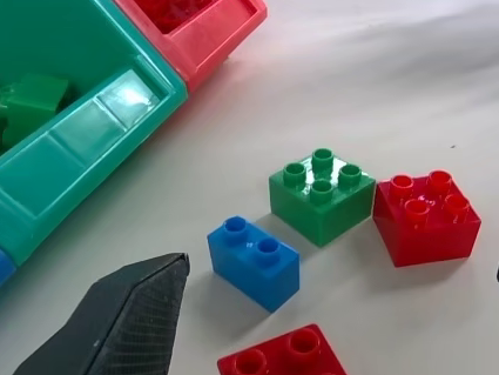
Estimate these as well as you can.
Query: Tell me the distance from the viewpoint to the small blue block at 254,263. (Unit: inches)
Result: I'd estimate 6.5 in.
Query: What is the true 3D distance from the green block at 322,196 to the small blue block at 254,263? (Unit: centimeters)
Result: Best guess: 4.2 cm.
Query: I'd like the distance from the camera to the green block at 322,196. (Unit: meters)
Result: Close to 0.186 m.
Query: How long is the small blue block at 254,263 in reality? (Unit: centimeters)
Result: 3.8 cm, roughly.
